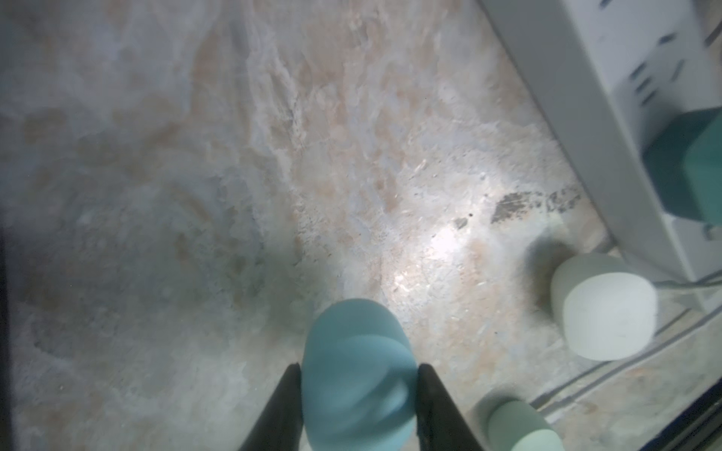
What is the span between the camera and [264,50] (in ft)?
0.337

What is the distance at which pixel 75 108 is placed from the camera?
0.099m

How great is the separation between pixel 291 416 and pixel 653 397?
12.73 inches

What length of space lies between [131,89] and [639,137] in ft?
0.691

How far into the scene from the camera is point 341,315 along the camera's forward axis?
0.299 ft

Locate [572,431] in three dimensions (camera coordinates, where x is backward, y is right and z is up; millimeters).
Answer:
(-211, 182, -157)

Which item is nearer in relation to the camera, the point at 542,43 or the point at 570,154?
the point at 542,43

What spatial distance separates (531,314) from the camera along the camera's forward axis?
166 mm

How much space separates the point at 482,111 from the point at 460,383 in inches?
6.29

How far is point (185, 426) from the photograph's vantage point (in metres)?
0.145

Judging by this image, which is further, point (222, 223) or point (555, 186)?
point (555, 186)

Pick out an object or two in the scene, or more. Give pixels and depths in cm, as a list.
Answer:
- marbled grey worktop (156, 156): 10.7 cm

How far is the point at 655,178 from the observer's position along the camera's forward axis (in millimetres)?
113

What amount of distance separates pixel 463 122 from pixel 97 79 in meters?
0.154

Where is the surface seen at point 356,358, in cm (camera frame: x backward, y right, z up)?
(-8.0, 0.0, -3.8)

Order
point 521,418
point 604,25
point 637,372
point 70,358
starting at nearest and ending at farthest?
point 604,25
point 70,358
point 521,418
point 637,372

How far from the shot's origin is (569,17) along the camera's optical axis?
9.2cm

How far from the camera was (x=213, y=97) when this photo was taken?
0.343 ft
